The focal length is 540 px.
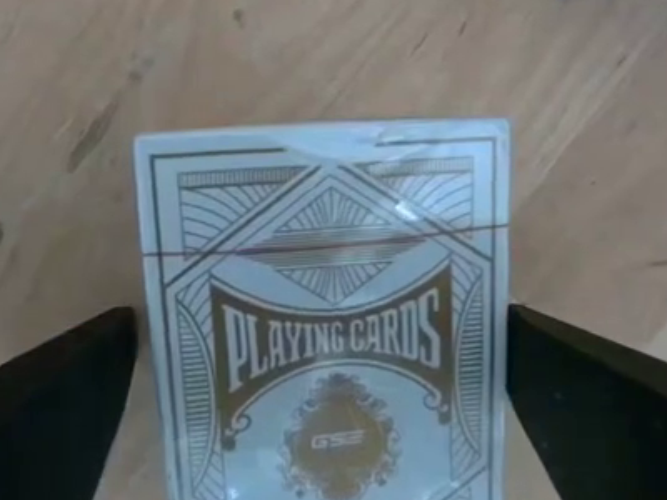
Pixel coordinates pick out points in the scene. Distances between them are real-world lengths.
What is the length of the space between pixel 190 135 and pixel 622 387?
0.235 feet

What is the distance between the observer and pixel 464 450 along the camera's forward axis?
10.5 centimetres

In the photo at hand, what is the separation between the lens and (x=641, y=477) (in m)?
0.08

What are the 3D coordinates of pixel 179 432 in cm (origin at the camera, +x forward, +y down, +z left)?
(9.0, 3.1, 2.7)

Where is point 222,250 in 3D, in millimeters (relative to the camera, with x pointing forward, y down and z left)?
(87, 0, 18)

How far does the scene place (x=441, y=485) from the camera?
10.5cm

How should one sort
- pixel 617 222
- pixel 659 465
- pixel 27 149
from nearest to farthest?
pixel 659 465
pixel 27 149
pixel 617 222

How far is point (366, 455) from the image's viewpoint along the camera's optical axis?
0.10m

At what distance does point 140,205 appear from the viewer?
3.28 inches

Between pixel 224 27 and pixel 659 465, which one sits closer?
pixel 659 465

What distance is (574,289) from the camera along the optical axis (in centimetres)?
13.1

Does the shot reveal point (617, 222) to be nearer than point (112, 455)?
No

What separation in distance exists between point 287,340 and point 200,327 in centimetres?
1.5

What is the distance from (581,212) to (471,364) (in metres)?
0.05

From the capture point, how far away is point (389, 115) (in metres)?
0.11

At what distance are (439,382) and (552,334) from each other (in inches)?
0.82

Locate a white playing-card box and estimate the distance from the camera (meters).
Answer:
[322, 332], 0.094 meters

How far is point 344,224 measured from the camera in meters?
0.09
